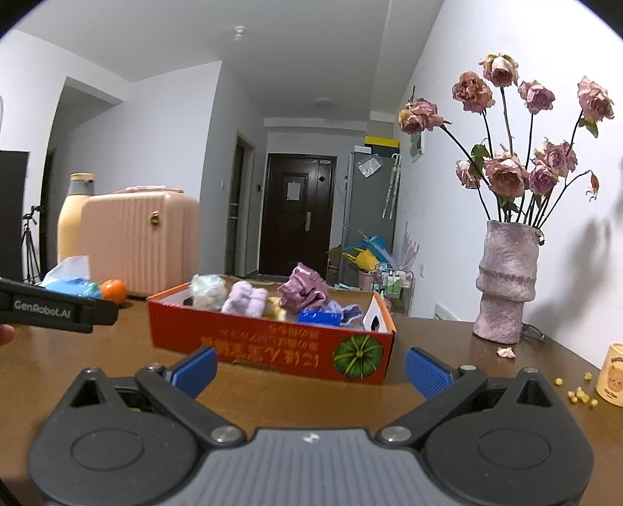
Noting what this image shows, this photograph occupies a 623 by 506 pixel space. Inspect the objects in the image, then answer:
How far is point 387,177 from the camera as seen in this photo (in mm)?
2929

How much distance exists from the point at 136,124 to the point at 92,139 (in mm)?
823

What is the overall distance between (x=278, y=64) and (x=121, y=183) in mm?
2247

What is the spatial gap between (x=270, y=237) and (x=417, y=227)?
3.282 metres

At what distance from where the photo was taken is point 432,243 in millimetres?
1711

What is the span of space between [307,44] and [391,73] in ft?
2.929

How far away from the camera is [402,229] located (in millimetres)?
2645

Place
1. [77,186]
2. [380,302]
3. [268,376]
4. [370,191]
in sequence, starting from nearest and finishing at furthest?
[268,376] → [380,302] → [77,186] → [370,191]

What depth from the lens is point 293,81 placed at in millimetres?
2986

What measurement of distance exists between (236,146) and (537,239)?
13.081ft

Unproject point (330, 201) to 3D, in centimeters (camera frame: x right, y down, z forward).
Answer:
(30.8, -135.1, 477.1)

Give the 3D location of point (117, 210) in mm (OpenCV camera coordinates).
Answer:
(-437, -158, 528)

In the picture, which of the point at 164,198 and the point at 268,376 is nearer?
the point at 268,376

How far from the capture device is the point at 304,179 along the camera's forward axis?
4.740m

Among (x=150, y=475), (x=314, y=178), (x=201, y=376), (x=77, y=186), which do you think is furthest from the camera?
(x=314, y=178)

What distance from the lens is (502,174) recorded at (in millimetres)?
344

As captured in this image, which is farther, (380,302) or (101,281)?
(101,281)

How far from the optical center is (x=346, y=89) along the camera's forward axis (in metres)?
3.074

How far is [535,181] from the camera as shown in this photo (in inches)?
14.48

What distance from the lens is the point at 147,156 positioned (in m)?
2.627

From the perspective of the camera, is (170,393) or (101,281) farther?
(101,281)

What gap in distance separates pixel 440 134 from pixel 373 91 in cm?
183.8

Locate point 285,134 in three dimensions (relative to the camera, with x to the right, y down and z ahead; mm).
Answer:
(-467, -2548, 4578)
